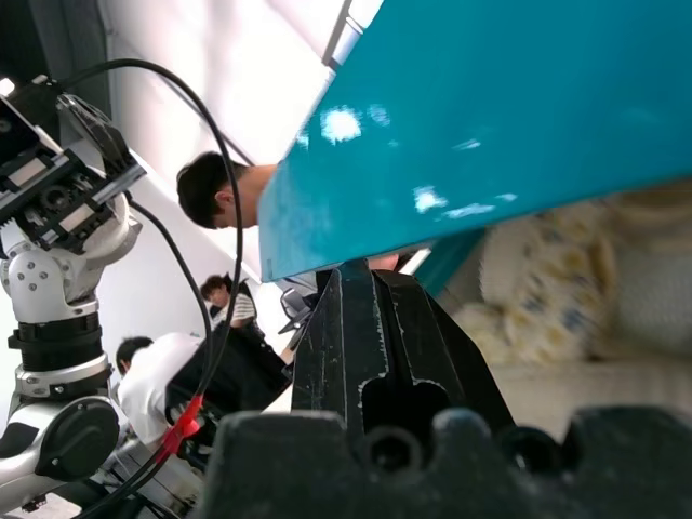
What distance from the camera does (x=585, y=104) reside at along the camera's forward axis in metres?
0.066

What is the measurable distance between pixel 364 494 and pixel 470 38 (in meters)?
0.079

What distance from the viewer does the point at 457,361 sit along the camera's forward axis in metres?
0.069

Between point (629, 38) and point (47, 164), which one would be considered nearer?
point (629, 38)

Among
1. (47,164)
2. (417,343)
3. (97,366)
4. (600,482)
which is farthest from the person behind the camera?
(97,366)

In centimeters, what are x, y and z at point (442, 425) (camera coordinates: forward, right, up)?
(5.8, 1.4, -2.3)

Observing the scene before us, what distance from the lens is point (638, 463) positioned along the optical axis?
0.163 feet

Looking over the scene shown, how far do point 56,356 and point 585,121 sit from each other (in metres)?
0.373

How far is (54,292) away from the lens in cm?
30.0

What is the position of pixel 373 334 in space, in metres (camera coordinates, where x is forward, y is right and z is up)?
(0.070, 0.005, -0.012)

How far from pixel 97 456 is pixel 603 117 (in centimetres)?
39.4

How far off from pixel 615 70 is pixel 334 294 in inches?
2.29

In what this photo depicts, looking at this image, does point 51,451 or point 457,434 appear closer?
point 457,434

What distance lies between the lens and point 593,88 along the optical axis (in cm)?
6.5

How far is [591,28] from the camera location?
6.2 centimetres

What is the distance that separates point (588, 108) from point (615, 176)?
0.013m

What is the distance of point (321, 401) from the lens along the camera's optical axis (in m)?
0.063

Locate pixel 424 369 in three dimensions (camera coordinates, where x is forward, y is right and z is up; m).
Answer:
(0.065, 0.013, -0.017)

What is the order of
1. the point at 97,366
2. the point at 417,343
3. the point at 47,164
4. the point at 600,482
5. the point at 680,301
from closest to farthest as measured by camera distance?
the point at 600,482, the point at 417,343, the point at 680,301, the point at 47,164, the point at 97,366

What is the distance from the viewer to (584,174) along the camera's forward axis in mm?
65

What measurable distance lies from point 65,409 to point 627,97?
14.99 inches

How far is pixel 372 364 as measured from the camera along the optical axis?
64mm

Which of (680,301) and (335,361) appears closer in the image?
(335,361)
